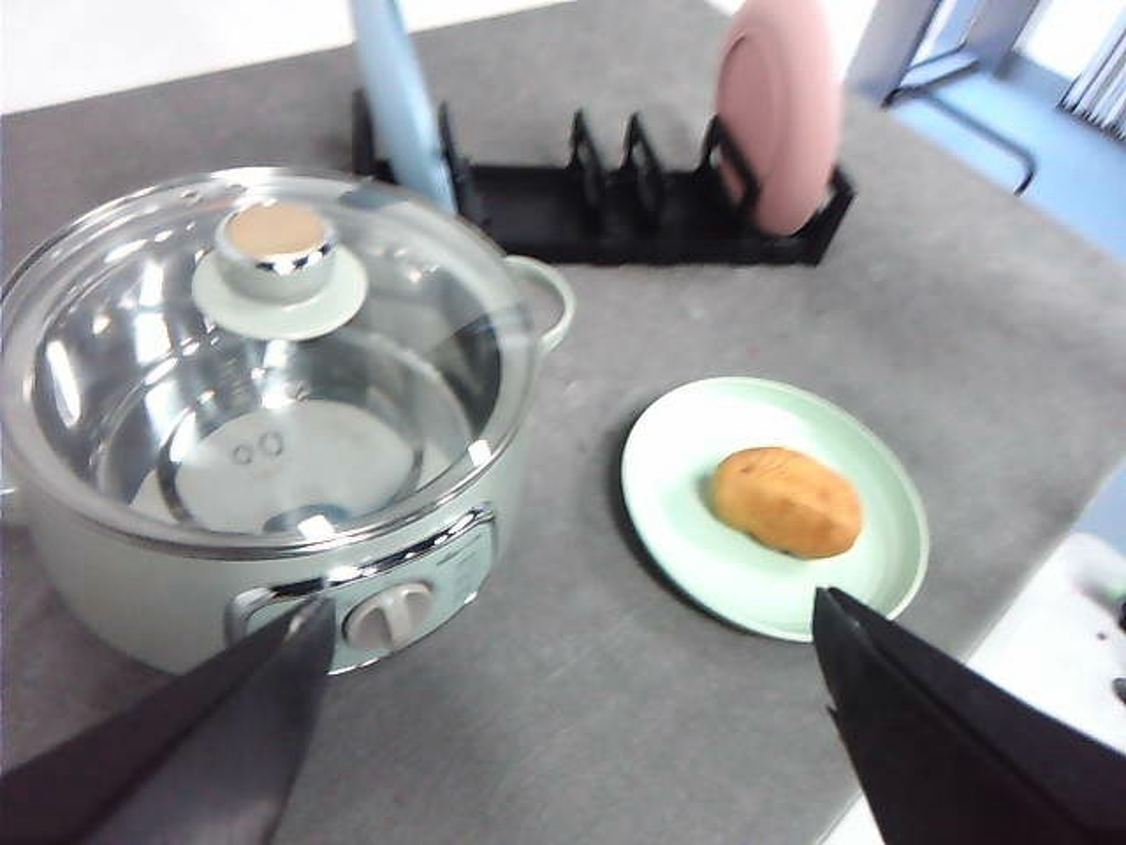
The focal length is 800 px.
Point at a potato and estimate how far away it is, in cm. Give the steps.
Position in the image: (771, 492)
Edge pixels: (719, 466), (857, 536)
Size in the image = √((857 - 719)² + (536 - 466)²) = 155 px
Physical size ≈ 9.2 cm
Depth = focal length · physical size / size in the image = 800 · 9.2 / 155 = 47.5 cm
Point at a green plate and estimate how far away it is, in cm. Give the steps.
Position in the image: (752, 585)
Edge pixels: (637, 422), (911, 596)
Size in the image = √((911 - 637)² + (596 - 422)²) = 325 px
Physical size ≈ 20.3 cm
Depth = focal length · physical size / size in the image = 800 · 20.3 / 325 = 50.0 cm
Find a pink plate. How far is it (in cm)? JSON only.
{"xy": [780, 88], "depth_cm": 58.9}
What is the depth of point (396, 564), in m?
0.323
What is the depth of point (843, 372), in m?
0.650
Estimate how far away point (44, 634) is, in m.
0.402
